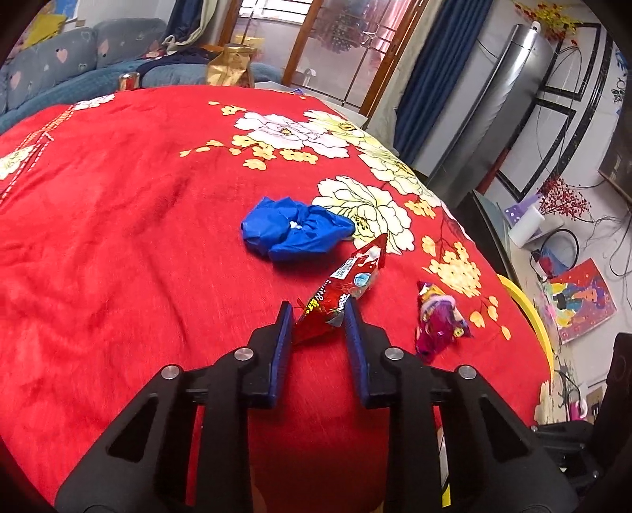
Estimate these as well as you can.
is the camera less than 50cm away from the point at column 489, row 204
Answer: No.
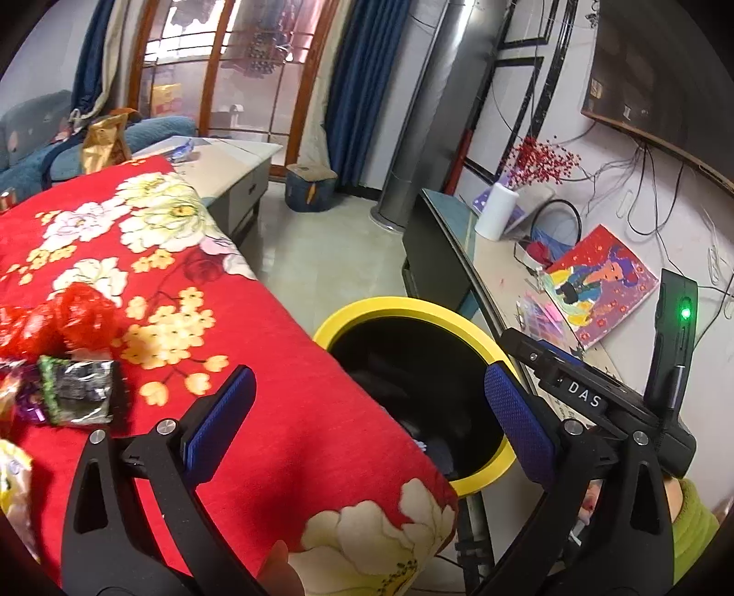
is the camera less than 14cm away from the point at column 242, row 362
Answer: No.
